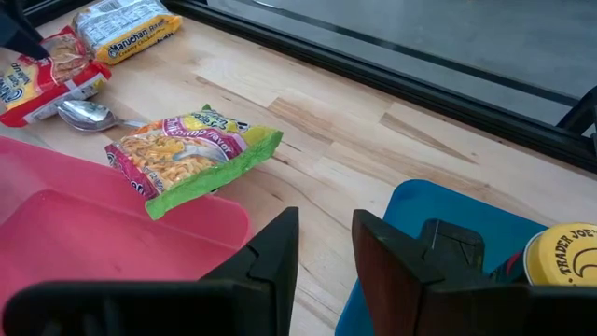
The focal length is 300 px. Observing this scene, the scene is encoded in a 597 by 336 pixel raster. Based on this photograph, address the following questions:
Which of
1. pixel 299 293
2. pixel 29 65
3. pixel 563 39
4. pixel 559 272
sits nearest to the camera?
pixel 559 272

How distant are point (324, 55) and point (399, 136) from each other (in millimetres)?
145

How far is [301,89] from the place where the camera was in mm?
367

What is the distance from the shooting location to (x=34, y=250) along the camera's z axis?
25.9 cm

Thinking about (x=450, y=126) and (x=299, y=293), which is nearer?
(x=299, y=293)

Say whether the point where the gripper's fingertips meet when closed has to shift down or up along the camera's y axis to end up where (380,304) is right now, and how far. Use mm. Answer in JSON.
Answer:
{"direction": "down", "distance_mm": 17}

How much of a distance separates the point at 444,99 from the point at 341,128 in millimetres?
116

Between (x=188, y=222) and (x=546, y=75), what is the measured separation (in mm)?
2117

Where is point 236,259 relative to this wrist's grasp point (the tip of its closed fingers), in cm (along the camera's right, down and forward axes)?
(-2.4, 0.2, -4.2)

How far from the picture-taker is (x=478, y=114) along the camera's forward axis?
0.31 metres

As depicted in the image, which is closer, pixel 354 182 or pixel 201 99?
pixel 354 182

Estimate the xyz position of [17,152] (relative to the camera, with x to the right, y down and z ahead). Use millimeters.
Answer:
(-234, -14, 250)

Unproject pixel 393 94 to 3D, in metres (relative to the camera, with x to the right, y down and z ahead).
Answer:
(0.109, -0.087, 0.352)

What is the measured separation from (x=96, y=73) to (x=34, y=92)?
64 millimetres

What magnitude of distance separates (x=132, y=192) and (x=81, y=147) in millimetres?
130

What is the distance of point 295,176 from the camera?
0.29 metres

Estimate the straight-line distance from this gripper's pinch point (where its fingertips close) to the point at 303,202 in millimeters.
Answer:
167

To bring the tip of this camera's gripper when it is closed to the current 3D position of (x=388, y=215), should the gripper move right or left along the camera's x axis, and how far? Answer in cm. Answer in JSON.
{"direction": "right", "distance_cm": 4.8}

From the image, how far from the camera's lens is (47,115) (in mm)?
346

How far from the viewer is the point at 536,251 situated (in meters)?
0.13

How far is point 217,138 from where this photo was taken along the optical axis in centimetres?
23.1

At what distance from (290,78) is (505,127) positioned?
0.24 m

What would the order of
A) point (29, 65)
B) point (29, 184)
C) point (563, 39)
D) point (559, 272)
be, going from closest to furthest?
point (559, 272), point (29, 184), point (29, 65), point (563, 39)

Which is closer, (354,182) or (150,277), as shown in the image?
(150,277)

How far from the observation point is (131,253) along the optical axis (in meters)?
0.25

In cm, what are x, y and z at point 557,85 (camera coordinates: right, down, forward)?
(139.2, -45.2, 162.1)

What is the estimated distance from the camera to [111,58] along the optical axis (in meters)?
0.40
